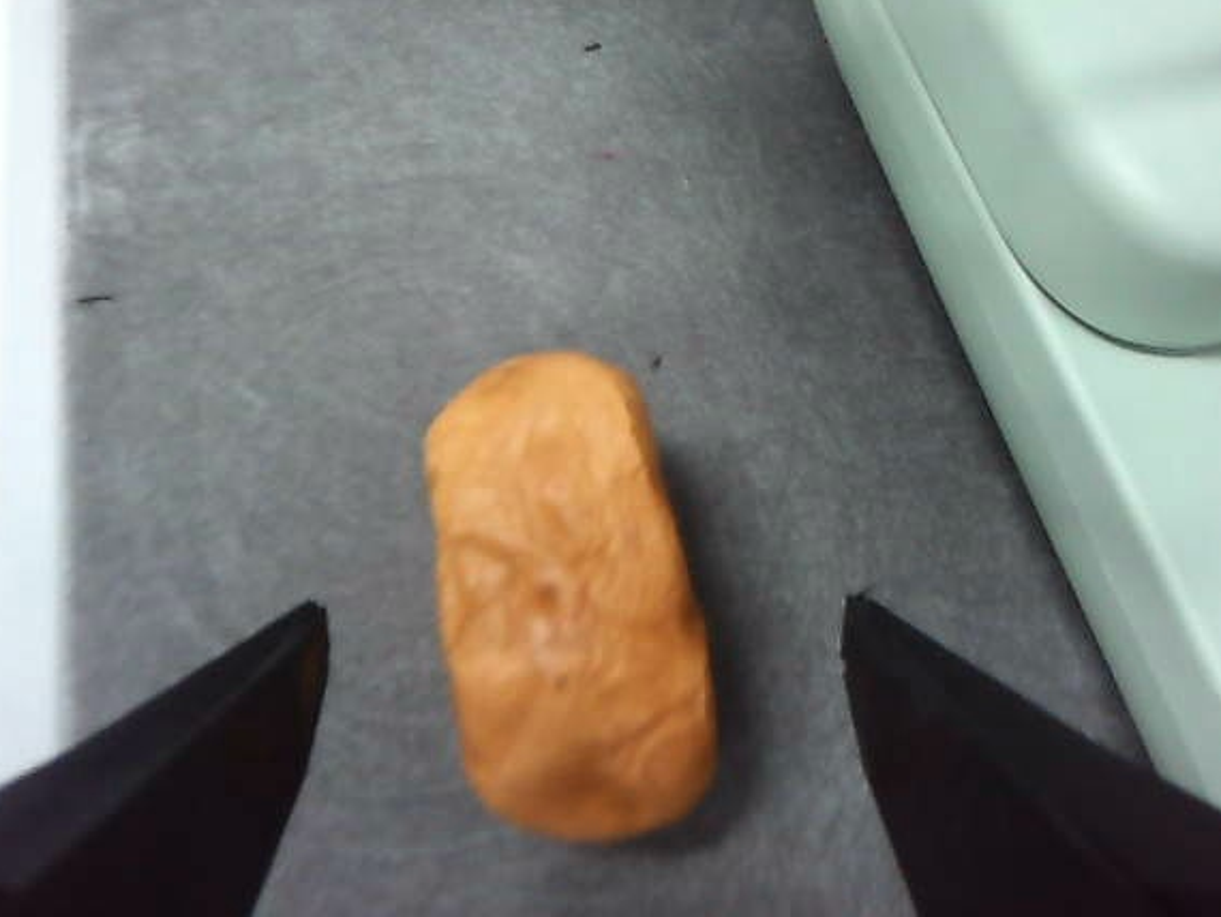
the potato width, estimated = 46 millimetres
distance from camera to the potato = 169 millimetres
the potato major axis length = 90 millimetres
lens-to-small mint-green steamer distance = 181 millimetres
